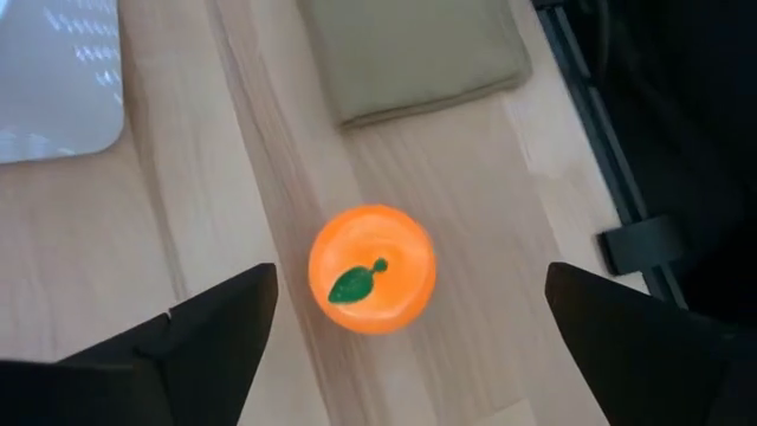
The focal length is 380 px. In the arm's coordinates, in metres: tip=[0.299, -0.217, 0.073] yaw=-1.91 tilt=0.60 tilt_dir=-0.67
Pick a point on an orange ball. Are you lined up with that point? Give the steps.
Orange ball: at (371, 270)
Spot straight below the gripper: (385, 288)
Offset right in the picture ≈ -0.005 m
Offset up in the picture ≈ 0.007 m
Picture right, in the arm's axes = (cos(yaw), sin(yaw)) = (cos(-1.91), sin(-1.91)) = (-0.333, -0.943)
Picture up, in the arm's axes = (-sin(yaw), cos(yaw)) = (0.943, -0.333)
Move = offset right · picture right + offset up · picture up = -0.005 · (-0.333, -0.943) + 0.007 · (0.943, -0.333) = (0.008, 0.002) m
Goal = tip + move = (0.299, -0.217) + (0.008, 0.002) = (0.307, -0.215) m
Distance to move = √(0.008² + 0.002²) = 0.008 m
Lined up (within 0.02 m)? 0.008 < 0.02, so yes
